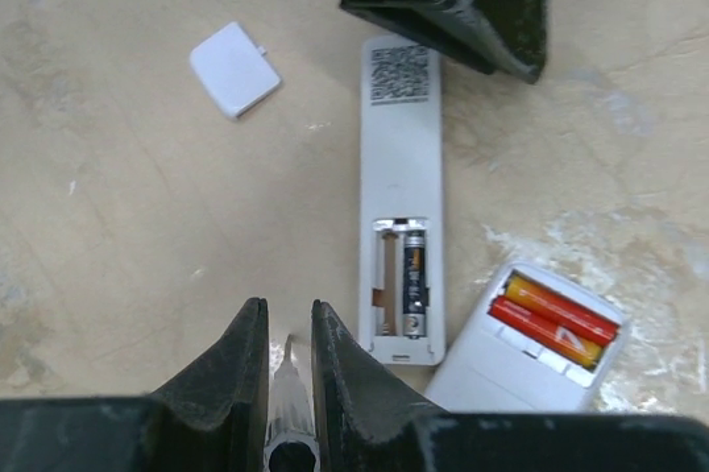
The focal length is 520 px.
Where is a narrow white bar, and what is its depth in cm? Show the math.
Pixel: (399, 164)
Edge pixels: (360, 200), (443, 200)
Apparent size = 443 - 360 = 83 px
Real size ≈ 3.5 cm
Depth = focal length * real size / apparent size = 520 * 3.5 / 83 = 21.9 cm
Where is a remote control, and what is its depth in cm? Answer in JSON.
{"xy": [479, 381], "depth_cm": 20.8}
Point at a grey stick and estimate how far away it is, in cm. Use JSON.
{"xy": [294, 455], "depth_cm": 10.6}
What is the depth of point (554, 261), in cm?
22.2
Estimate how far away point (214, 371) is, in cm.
9.2
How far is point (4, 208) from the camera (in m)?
0.313
